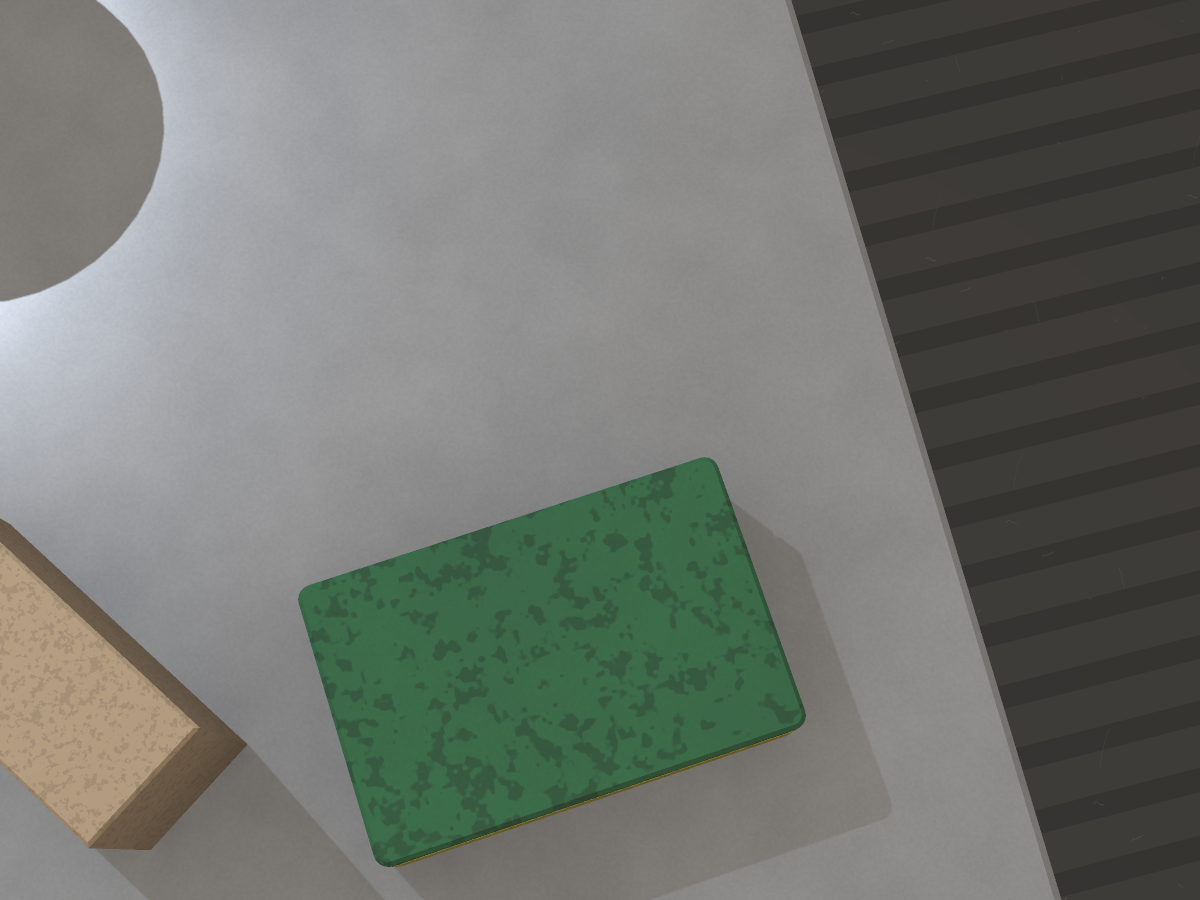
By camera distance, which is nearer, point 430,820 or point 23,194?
point 430,820

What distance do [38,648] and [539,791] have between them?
4.24 inches

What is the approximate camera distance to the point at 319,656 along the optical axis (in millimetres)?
388

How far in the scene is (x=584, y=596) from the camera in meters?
0.391

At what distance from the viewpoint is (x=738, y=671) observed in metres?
0.388

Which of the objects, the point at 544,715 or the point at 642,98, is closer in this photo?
the point at 544,715

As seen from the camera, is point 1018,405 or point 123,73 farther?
point 1018,405

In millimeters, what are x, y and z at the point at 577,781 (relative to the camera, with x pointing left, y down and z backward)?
(5, 71, -382)

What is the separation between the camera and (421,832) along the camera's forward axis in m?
0.380

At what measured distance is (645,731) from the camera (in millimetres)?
385

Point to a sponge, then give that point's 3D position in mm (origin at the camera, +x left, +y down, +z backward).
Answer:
(549, 662), at (11, 46, -388)

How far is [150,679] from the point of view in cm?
36.4

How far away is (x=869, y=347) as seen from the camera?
0.430m

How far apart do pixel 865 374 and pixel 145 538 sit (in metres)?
0.175

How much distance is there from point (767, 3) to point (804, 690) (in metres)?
0.172

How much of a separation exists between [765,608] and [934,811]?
2.50 inches

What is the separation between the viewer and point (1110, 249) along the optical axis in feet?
4.344

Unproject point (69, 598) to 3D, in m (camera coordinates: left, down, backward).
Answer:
(0.112, 0.031, -0.377)
